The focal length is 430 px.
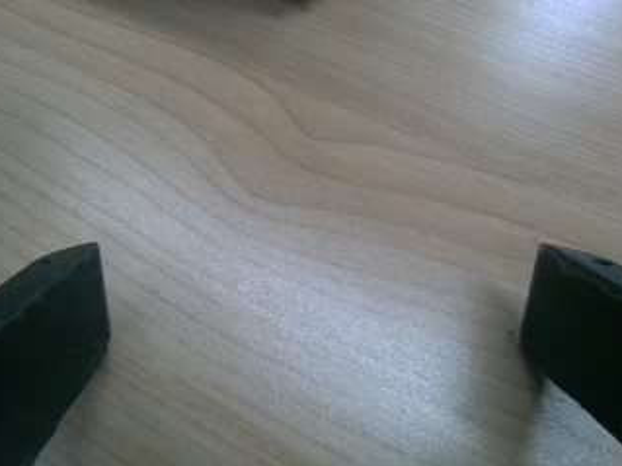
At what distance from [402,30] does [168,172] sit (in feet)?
0.297

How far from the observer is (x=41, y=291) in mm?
60

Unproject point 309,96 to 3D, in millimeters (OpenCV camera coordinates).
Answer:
(-1, -41, 128)

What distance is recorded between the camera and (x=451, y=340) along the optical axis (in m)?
0.099

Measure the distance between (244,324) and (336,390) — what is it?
0.082 ft

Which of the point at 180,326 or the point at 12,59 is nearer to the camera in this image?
the point at 180,326

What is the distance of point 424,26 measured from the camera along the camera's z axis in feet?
0.473

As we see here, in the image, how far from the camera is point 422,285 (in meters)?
0.104

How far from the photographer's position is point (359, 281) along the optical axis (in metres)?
0.104

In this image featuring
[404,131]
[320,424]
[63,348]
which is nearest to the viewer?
[63,348]

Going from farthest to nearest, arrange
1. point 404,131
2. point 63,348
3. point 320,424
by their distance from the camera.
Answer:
point 404,131, point 320,424, point 63,348

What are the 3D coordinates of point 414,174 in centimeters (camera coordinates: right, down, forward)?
(2.8, -1.6, 11.8)

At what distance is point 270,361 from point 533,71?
0.392 feet

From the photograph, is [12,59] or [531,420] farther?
[12,59]

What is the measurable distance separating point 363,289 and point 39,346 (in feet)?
0.224

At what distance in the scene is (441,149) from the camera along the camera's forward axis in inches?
4.82

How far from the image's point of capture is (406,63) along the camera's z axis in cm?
13.6

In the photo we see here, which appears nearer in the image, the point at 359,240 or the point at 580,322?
the point at 580,322

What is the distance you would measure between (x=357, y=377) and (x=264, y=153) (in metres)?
0.064

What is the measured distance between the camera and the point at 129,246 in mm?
103

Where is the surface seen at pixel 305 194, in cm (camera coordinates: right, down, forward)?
(-0.2, -1.0, 11.3)

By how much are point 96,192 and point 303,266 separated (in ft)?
0.193

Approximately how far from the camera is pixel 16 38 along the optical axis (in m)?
0.132
